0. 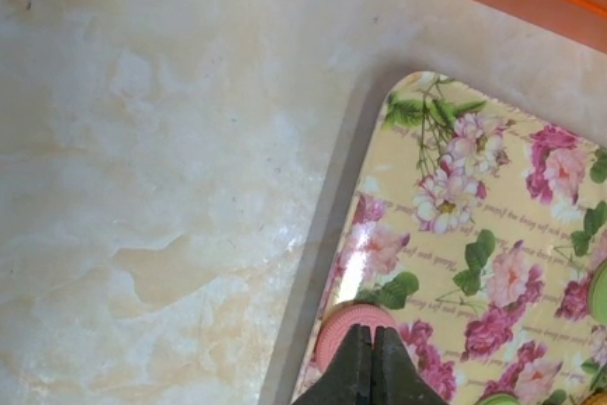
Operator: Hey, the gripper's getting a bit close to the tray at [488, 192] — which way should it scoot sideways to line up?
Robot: Right
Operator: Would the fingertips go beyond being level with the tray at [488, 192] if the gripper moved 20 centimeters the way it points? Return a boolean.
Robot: True
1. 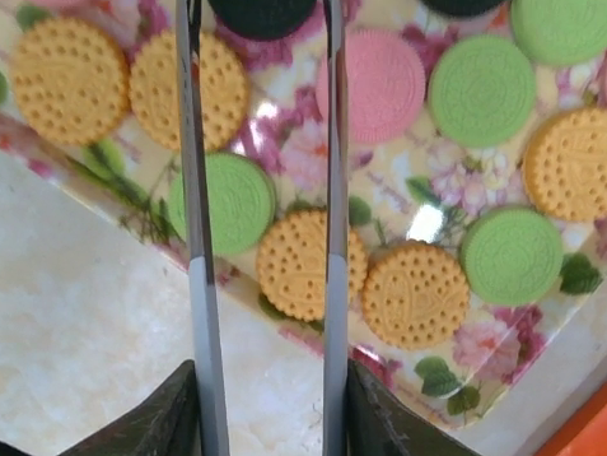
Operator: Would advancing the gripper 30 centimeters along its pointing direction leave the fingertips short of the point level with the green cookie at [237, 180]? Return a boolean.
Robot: False
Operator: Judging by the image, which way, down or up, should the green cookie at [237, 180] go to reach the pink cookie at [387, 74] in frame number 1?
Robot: Up
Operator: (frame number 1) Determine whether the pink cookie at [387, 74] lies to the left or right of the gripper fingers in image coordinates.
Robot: Right
